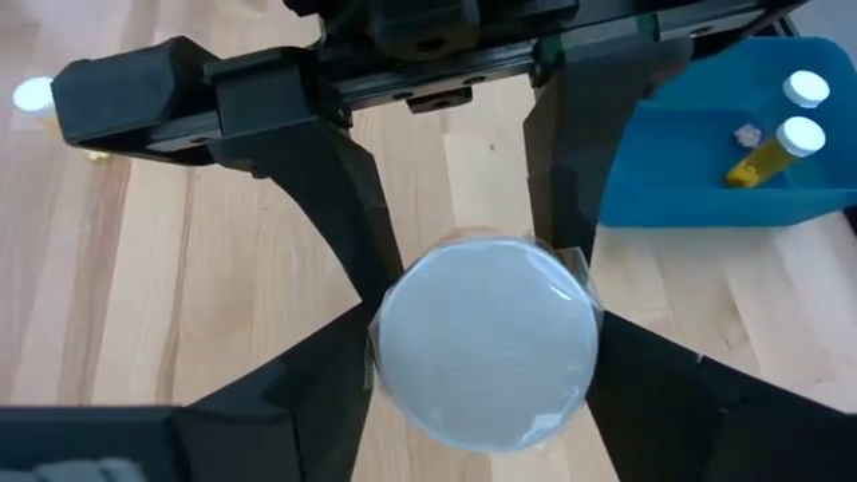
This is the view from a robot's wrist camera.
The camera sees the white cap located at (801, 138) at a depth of 276 millimeters.
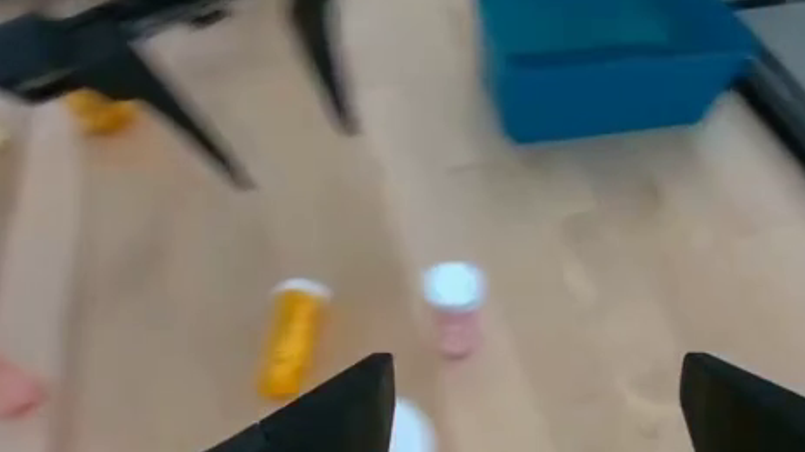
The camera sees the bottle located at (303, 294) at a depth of 309 millimeters.
